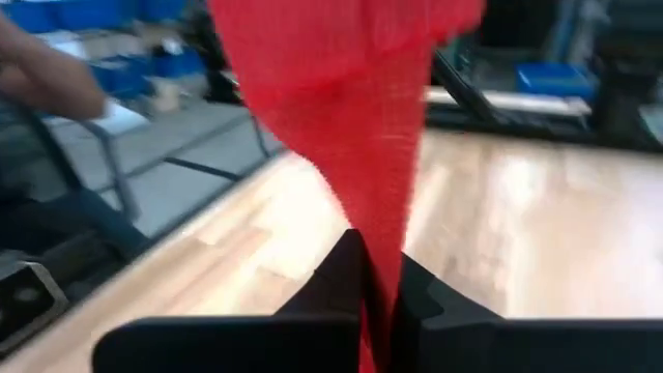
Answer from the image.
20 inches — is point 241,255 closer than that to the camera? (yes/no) yes
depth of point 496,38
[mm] ~2606 millimeters
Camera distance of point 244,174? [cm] ~38.4 centimeters
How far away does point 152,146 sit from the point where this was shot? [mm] ~2467 millimeters
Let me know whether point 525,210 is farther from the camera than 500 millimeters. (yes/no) no
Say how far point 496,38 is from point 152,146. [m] ~2.754 meters
